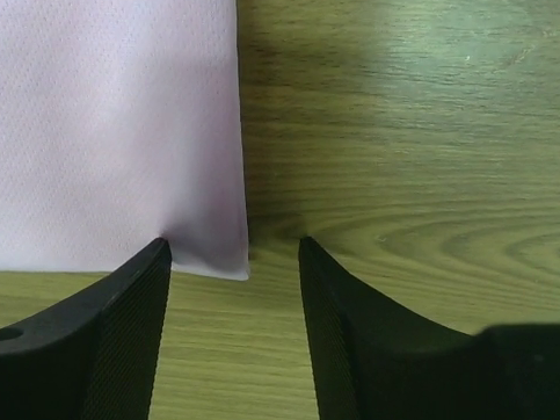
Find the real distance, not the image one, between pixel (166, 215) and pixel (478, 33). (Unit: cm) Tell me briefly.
Around 10.0 centimeters.
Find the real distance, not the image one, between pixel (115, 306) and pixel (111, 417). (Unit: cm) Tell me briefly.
Around 2.1 centimeters.
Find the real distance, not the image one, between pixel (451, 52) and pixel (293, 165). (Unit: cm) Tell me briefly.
Around 5.0 centimeters.
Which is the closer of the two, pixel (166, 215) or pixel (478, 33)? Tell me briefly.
Pixel (478, 33) is closer.
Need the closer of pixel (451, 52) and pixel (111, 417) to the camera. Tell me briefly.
Pixel (111, 417) is in front.
